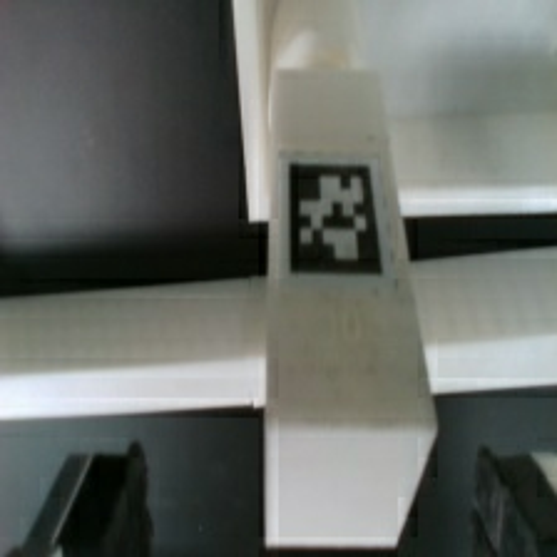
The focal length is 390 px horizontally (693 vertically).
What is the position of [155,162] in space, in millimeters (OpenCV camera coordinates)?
(-56, -28, 174)

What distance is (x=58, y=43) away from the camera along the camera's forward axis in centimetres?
15.3

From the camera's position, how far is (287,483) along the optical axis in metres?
0.075

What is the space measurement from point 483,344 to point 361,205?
0.377 feet

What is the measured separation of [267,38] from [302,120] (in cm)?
3.1

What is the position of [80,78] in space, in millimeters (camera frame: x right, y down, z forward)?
(-81, -44, 158)

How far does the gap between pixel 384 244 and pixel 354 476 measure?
0.029 metres

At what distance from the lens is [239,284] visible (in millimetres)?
203

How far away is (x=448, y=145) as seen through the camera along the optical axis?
15.1 cm

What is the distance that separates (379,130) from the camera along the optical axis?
0.328 feet

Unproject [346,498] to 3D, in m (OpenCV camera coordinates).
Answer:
(0.013, 0.025, 0.077)

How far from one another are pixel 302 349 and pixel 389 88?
101 millimetres

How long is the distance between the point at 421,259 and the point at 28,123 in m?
0.182

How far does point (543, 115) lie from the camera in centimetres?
15.7

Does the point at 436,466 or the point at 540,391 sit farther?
the point at 436,466

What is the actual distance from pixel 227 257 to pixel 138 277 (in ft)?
0.159

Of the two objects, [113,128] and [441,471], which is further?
[441,471]

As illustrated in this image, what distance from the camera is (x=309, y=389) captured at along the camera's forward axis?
0.235ft

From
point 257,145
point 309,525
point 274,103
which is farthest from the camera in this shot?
point 257,145

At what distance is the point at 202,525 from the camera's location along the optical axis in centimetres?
32.4

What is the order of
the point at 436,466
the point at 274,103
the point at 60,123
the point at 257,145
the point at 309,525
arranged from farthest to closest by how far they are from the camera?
1. the point at 436,466
2. the point at 60,123
3. the point at 257,145
4. the point at 274,103
5. the point at 309,525

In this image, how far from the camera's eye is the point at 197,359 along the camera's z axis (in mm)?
191

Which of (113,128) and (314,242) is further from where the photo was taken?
(113,128)
